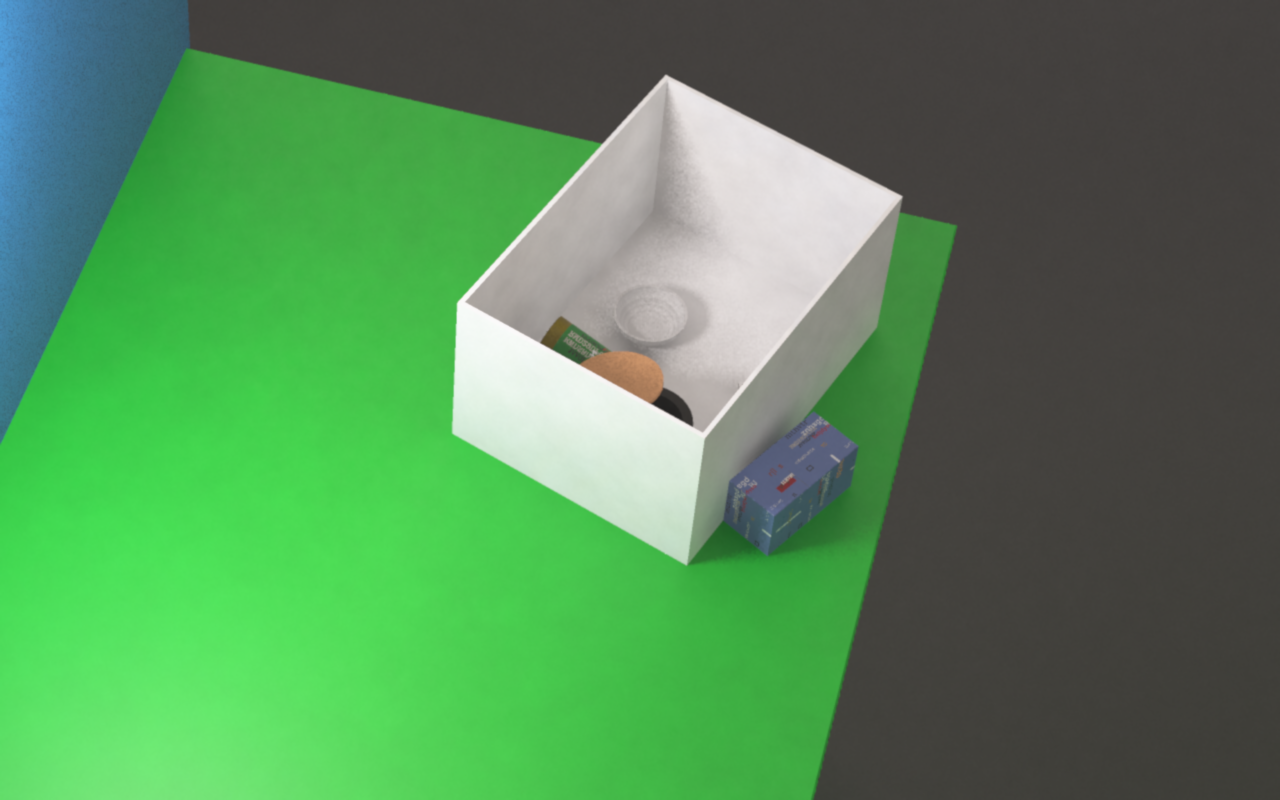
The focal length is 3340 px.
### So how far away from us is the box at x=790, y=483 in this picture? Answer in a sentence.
The box at x=790, y=483 sits 3.50 metres from the camera.

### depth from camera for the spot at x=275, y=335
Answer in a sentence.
The range from the camera to the spot at x=275, y=335 is 3.66 metres.

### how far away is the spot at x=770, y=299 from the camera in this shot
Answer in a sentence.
From the viewpoint of this photo, the spot at x=770, y=299 is 3.74 metres away.

